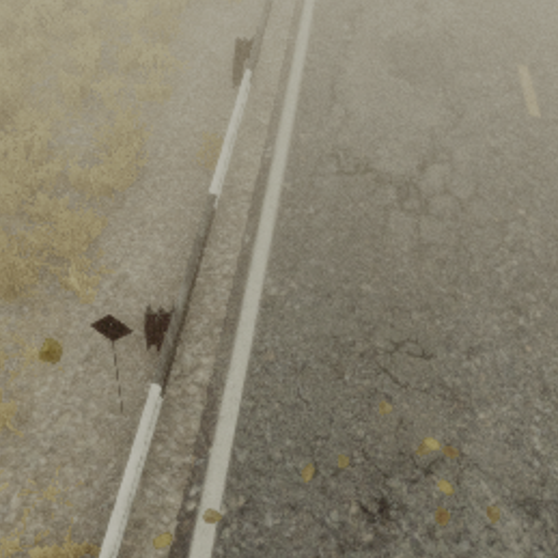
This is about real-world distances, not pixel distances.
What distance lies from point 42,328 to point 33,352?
0.38 metres

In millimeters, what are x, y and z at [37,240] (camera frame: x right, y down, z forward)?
(-2527, -399, 7430)

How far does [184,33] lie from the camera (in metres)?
11.4

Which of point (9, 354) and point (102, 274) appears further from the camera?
point (102, 274)

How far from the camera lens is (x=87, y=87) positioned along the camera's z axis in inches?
385

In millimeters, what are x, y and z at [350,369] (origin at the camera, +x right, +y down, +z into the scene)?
(711, 895, 6724)

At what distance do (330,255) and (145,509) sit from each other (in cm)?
345

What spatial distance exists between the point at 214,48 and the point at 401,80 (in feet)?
9.99

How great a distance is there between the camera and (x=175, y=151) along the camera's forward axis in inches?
363

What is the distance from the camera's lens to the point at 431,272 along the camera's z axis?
7718 millimetres

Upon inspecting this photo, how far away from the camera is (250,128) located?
9706mm

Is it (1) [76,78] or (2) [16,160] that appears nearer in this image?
(2) [16,160]

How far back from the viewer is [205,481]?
587 centimetres

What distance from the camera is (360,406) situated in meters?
6.43

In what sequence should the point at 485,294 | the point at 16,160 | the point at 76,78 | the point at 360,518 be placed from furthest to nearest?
the point at 76,78 → the point at 16,160 → the point at 485,294 → the point at 360,518

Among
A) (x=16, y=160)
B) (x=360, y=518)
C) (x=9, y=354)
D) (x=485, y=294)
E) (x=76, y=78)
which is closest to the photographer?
(x=360, y=518)

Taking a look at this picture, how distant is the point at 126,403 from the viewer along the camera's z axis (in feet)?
21.3

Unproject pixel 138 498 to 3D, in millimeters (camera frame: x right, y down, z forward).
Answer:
(-1169, 1861, 5849)

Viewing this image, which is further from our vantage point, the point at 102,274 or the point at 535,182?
the point at 535,182

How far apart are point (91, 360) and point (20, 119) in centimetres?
343

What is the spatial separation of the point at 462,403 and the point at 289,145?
439 cm

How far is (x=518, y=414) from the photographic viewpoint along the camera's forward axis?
645 centimetres

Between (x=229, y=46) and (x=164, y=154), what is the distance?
3.07 meters
